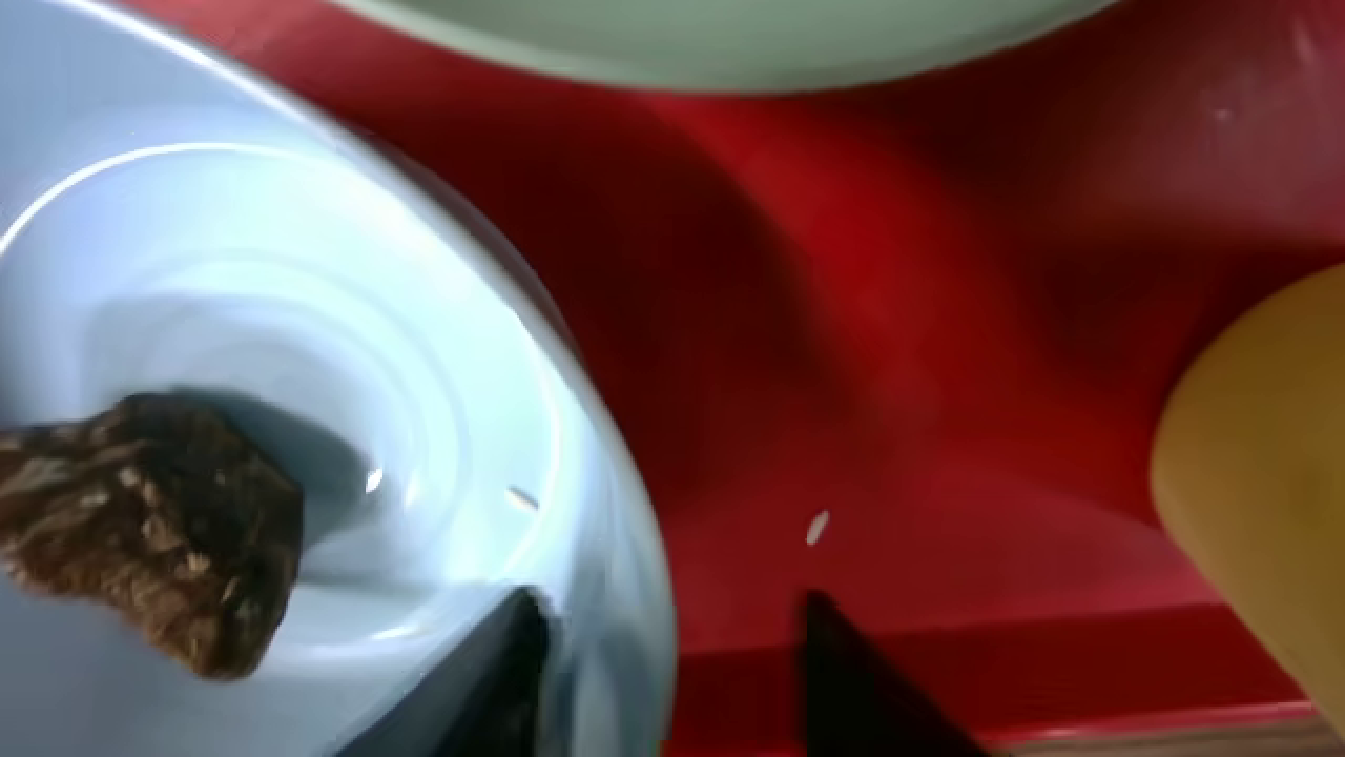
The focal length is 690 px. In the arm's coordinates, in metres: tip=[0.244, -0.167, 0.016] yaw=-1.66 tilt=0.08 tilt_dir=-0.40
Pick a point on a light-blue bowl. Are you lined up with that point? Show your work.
Light-blue bowl: pixel (253, 316)
Where the gripper would land: (665, 622)
Gap right in the image ~ -0.062 m
Gap up in the image ~ 0.038 m
Image right, in the arm's axes = (cos(yaw), sin(yaw)) = (cos(-1.66), sin(-1.66)) = (-0.089, -0.996)
Image up, in the arm's axes = (-sin(yaw), cos(yaw)) = (0.996, -0.089)
Move = gap right * image right + gap up * image up = -0.062 * (-0.089, -0.996) + 0.038 * (0.996, -0.089) = (0.043, 0.058) m
New position = tip + move = (0.244, -0.167) + (0.043, 0.058) = (0.287, -0.109) m
Distance to move = sqrt(0.043**2 + 0.058**2) = 0.072 m
Lined up (within 0.02 m)? 0.072 >= 0.02, so no
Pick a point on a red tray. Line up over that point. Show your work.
Red tray: pixel (904, 316)
Where the gripper would land: (665, 622)
Gap right in the image ~ 0.038 m
Gap up in the image ~ 0.037 m
Image right, in the arm's axes = (cos(yaw), sin(yaw)) = (cos(-1.66), sin(-1.66)) = (-0.089, -0.996)
Image up, in the arm's axes = (-sin(yaw), cos(yaw)) = (0.996, -0.089)
Move = gap right * image right + gap up * image up = 0.038 * (-0.089, -0.996) + 0.037 * (0.996, -0.089) = (0.033, -0.041) m
New position = tip + move = (0.244, -0.167) + (0.033, -0.041) = (0.277, -0.208) m
Distance to move = sqrt(0.033**2 + (-0.041)**2) = 0.053 m
Lined up before the move (within 0.02 m)? 0.053 >= 0.02, so no
